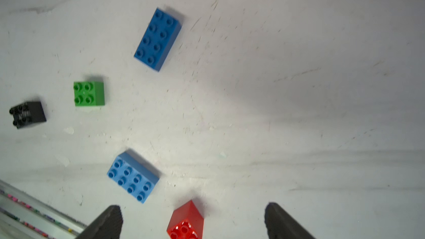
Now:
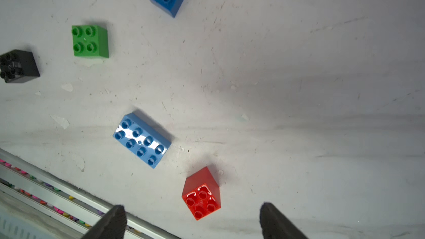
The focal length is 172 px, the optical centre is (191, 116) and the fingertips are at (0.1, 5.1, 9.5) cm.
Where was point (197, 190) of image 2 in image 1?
[181, 224]
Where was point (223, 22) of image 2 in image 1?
[199, 74]
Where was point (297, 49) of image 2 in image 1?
[263, 96]
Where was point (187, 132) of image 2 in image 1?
[172, 168]
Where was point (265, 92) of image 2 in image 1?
[239, 132]
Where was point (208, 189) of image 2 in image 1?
[190, 224]
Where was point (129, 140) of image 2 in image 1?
[121, 178]
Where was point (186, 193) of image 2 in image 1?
[171, 227]
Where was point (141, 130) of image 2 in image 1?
[131, 169]
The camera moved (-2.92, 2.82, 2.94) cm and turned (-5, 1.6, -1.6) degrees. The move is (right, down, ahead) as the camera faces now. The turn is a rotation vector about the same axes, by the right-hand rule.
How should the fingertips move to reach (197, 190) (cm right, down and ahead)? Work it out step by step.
In image 1: (181, 224)
Lens distortion: small
With the camera's turn undone = (181, 224) rotated by (5, -1.6, 1.6) degrees = (174, 204)
Disparity in x = 174 − 197 = -23 px
Pixels from centre = 174 − 191 = -17 px
Depth = (focal length × move right − pixels from centre × move ahead) / disparity = (172 × (-2.92) − (-17) × 2.94) / (-23) = (-502.24 − (-49.98)) / (-23) = -452.26 / (-23) = 19.7 cm
Right of the camera ≈ 0.7 cm
Down from the camera ≈ 8.0 cm
Offset = (right, down, depth) − fingertips = (0.7, 8.0, 19.7) − (0.1, 5.1, 9.5) = (0.6, 2.9, 10.2) cm
Would closing now pinch that exact spot? no
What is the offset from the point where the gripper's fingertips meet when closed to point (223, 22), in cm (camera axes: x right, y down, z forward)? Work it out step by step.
In image 1: (199, 74)
Lens distortion: small, but non-square pixels can throw off triangulation
Depth by eye ≈ 19.2 cm
Right of the camera ≈ 3.6 cm
Down from the camera ≈ -9.8 cm
Offset = (right, down, depth) − fingertips = (3.6, -9.8, 19.2) − (0.1, 5.1, 9.5) = (3.5, -14.9, 9.7) cm
Would closing now pinch that exact spot? no
